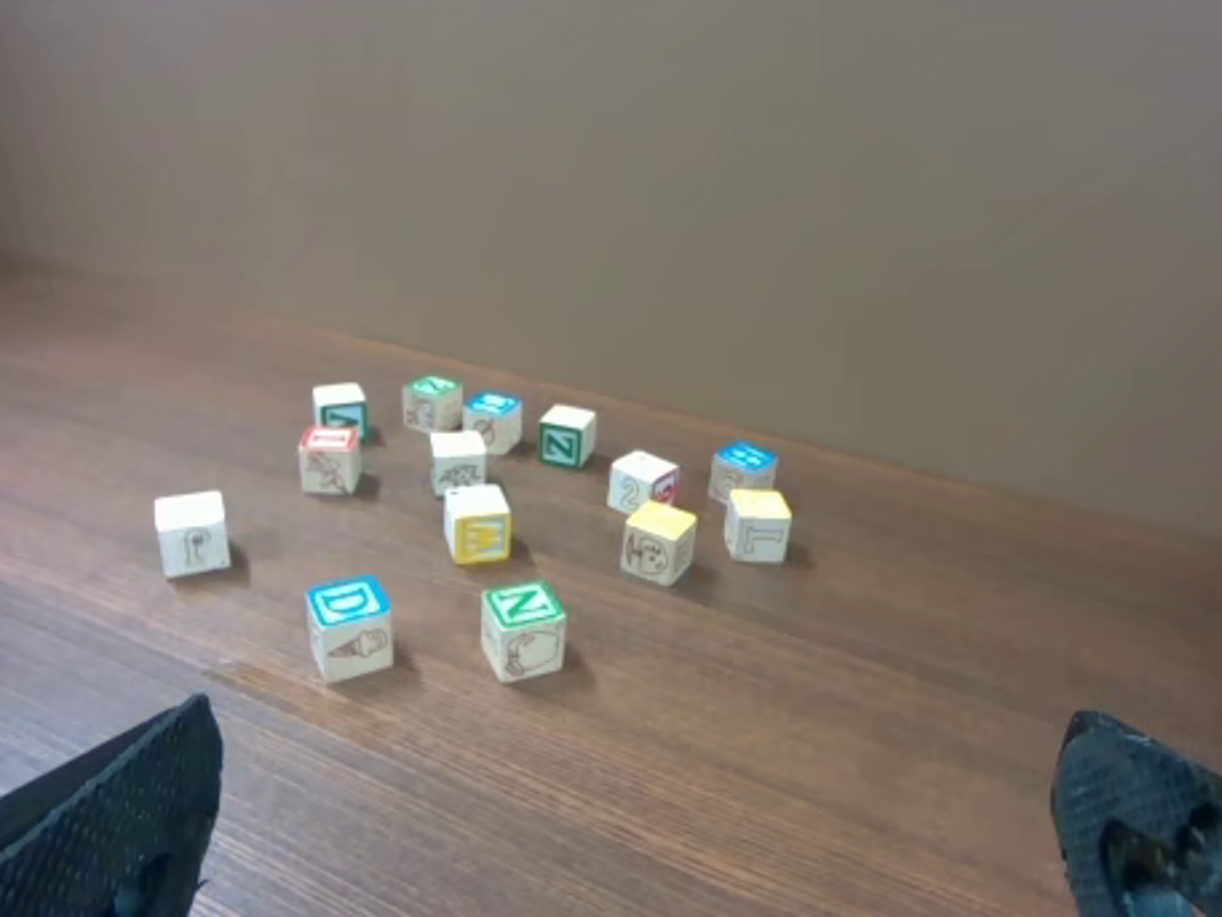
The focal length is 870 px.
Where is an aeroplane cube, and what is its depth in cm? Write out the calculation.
Pixel: (477, 511)
Endpoints: (477, 487), (477, 562)
Size in the image = 562 - 487 = 75 px
True size ≈ 3.9 cm
Distance = focal length × true size / size in the image = 870 × 3.9 / 75 = 45.2 cm
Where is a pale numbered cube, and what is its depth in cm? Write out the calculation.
Pixel: (185, 514)
Endpoints: (186, 494), (197, 571)
Size in the image = √((197 - 186)² + (571 - 494)²) = 78 px
True size ≈ 3.9 cm
Distance = focal length × true size / size in the image = 870 × 3.9 / 78 = 43.5 cm
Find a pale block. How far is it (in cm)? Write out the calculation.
Pixel: (346, 605)
Endpoints: (345, 581), (355, 674)
Size in the image = √((355 - 345)² + (674 - 581)²) = 94 px
True size ≈ 4.0 cm
Distance = focal length × true size / size in the image = 870 × 4.0 / 94 = 37.0 cm
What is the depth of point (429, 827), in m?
0.307
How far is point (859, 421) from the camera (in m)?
0.623
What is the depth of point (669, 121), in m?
0.601
